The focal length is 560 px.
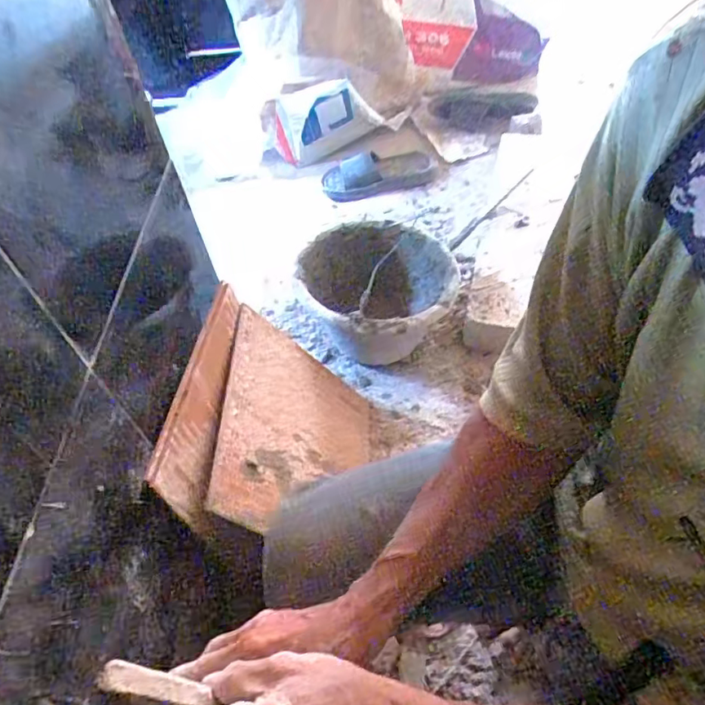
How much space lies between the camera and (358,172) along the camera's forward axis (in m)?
1.320

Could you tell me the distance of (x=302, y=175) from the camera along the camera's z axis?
1433mm

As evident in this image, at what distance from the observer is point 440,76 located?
1595 millimetres

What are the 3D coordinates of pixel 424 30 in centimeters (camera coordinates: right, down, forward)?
(19.4, -86.7, 151.8)

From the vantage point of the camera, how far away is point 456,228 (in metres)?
1.235

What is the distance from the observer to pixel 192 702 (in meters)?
0.345

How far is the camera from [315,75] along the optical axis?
1.436 meters

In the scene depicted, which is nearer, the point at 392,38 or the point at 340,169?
the point at 340,169

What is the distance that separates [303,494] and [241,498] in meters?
0.105

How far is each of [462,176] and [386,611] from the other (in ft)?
3.867

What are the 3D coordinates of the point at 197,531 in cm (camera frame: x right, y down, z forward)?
(-15.7, 18.0, 56.8)

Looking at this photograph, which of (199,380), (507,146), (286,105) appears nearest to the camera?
(199,380)

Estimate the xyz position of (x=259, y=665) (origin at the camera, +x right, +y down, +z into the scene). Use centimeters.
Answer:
(-5.8, 19.7, 35.5)

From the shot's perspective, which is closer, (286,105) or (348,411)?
(348,411)

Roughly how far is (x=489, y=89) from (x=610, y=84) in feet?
1.070

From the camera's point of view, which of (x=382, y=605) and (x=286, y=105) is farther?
(x=286, y=105)

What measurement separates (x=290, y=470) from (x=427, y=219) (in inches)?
29.11

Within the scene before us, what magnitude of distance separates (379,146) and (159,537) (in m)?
1.142

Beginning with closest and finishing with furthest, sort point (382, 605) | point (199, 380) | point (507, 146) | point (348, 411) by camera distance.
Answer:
1. point (382, 605)
2. point (199, 380)
3. point (348, 411)
4. point (507, 146)

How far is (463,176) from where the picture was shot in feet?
4.522

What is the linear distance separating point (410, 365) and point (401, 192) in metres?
0.527

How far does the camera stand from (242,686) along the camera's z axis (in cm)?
34.9

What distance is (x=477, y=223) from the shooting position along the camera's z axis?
44.01 inches
